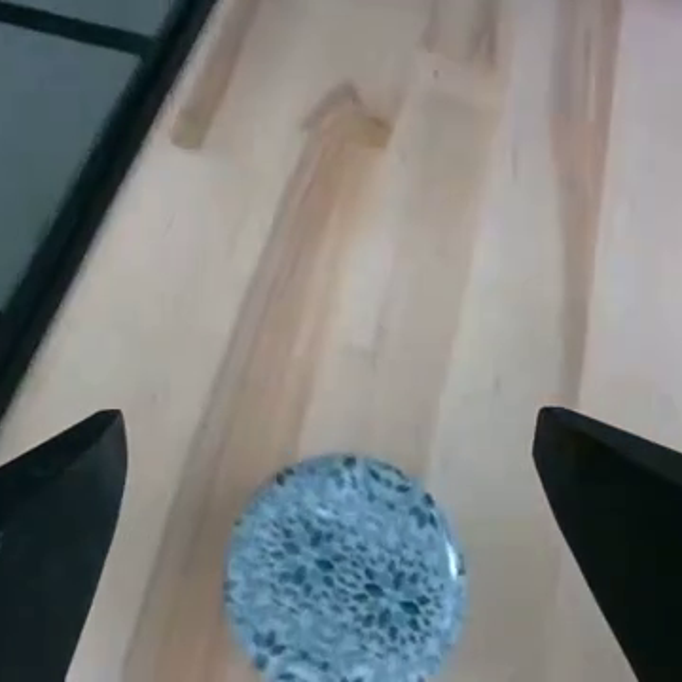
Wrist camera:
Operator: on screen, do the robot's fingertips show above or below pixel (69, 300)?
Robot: below
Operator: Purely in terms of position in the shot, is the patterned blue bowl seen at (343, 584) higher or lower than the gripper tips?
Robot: lower
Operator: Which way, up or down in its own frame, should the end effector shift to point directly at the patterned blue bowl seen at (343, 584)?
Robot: down
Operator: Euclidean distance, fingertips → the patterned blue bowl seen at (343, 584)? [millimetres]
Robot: 60
